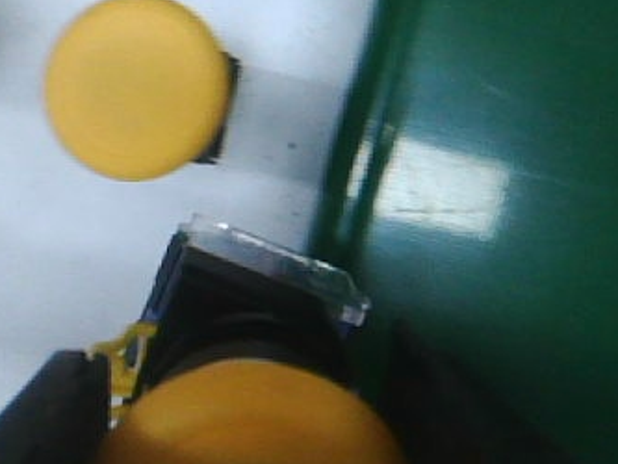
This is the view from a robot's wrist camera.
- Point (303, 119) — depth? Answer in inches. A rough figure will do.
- That's 10 in.
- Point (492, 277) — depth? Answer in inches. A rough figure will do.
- That's 8 in.
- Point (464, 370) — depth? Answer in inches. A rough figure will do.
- That's 5 in.
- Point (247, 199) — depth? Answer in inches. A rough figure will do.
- That's 10 in.
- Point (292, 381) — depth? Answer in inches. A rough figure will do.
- That's 4 in.
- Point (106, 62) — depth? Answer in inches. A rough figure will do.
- That's 7 in.
